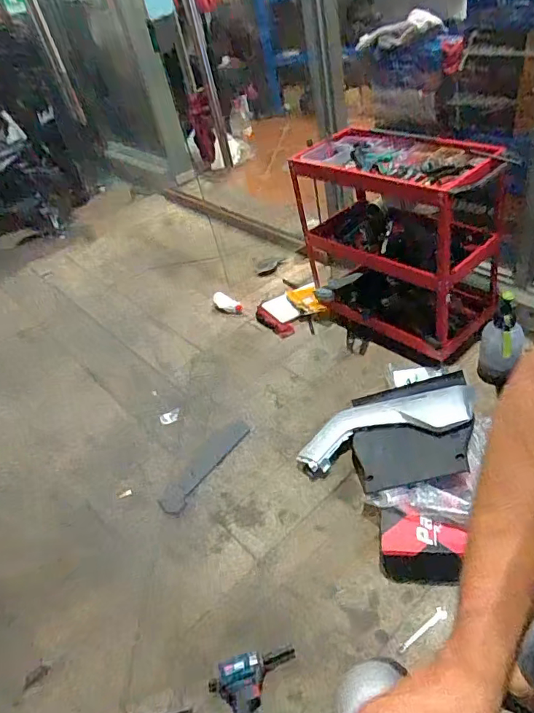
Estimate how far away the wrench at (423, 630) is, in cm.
126.2
